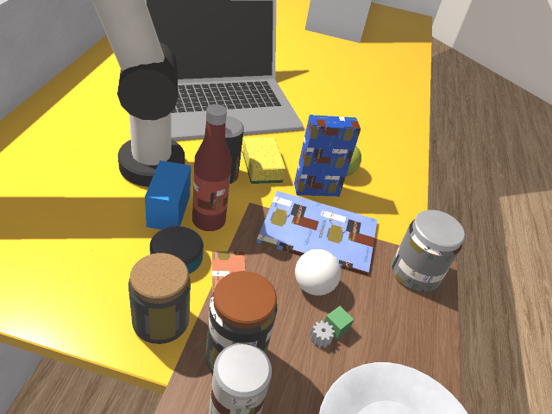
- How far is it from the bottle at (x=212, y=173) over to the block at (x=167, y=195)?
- 9.3 cm
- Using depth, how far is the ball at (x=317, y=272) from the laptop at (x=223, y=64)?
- 66.0 cm
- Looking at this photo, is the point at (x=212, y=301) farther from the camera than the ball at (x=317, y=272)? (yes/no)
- no
